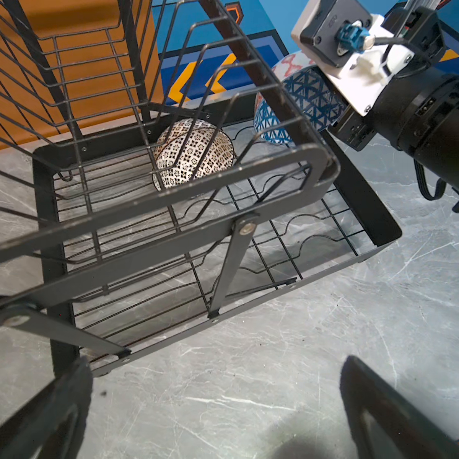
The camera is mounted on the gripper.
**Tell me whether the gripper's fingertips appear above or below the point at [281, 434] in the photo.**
The gripper's fingertips appear above the point at [281, 434] in the photo.

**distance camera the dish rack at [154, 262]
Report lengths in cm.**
11 centimetres.

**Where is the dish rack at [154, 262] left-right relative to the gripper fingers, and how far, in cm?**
About 3 centimetres left.

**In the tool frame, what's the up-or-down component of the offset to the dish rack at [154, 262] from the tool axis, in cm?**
The dish rack at [154, 262] is 2 centimetres up.

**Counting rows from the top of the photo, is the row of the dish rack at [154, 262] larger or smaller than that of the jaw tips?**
The row number is smaller for the dish rack at [154, 262].

